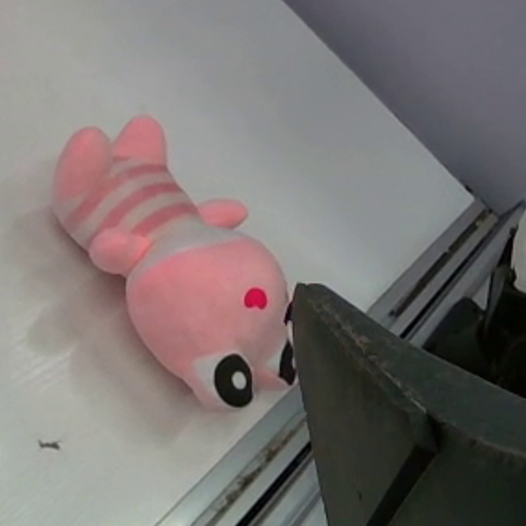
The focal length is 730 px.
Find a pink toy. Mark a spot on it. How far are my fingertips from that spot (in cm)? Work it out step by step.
Where the fingertips would meet: at (137, 296), depth ≈ 14.9 cm
Pink toy: at (208, 289), depth ≈ 40.2 cm
Forward = object depth − fingertip depth = 40.2 − 14.9 = 25.3 cm
Right of the fingertips ≈ 2.9 cm
Down from the fingertips ≈ 2.4 cm
Total distance = √(forward² + right² + down²) = √(25.3² + 2.9² + 2.4²) = 25.6 cm
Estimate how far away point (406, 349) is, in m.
0.104
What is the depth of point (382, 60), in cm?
79.8
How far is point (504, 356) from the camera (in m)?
0.465
